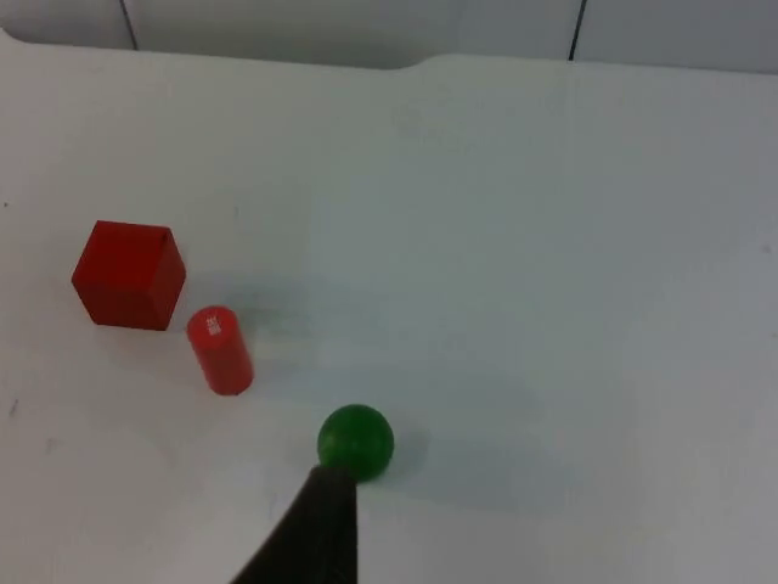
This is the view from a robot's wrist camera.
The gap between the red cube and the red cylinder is 4.5 cm.
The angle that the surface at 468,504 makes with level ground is 0 deg.
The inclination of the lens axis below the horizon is 53 deg.
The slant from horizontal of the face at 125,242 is 1 deg.
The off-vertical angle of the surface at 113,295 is 1 deg.
